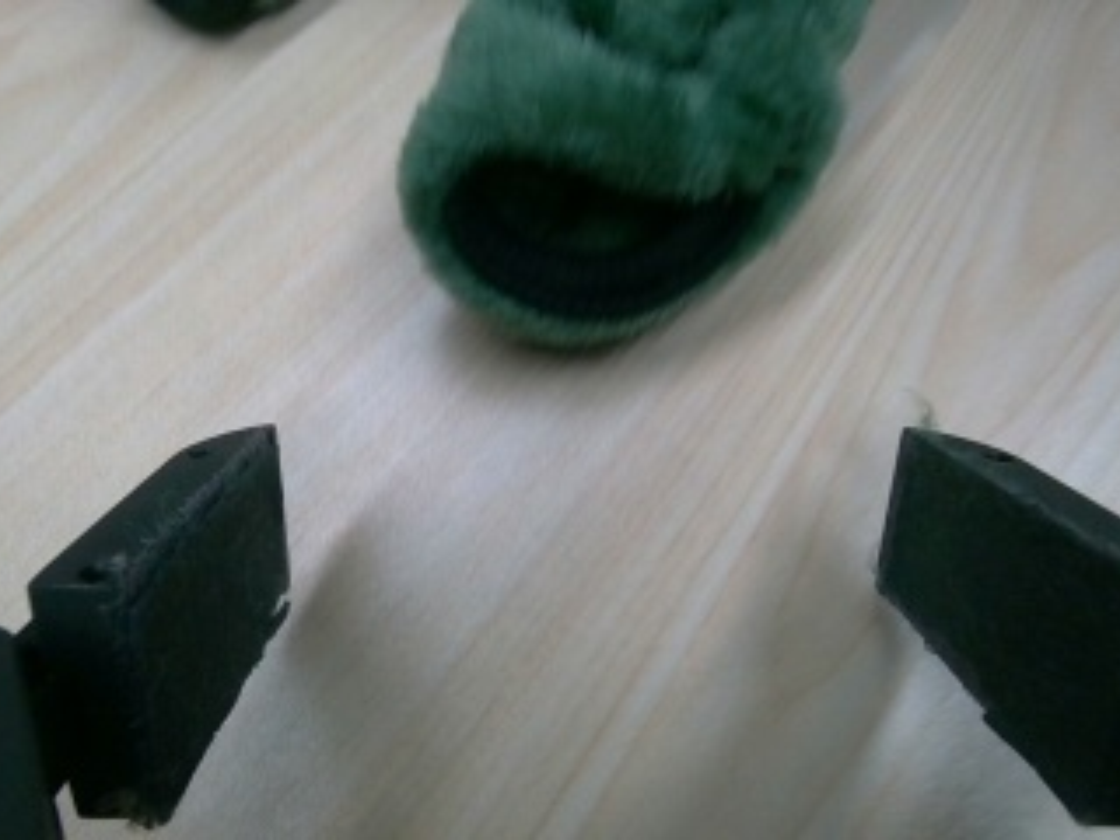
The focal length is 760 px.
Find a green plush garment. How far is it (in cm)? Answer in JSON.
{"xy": [624, 131], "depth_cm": 9.7}
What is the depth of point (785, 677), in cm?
10.2
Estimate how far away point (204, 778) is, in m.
0.100
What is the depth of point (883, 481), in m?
0.111
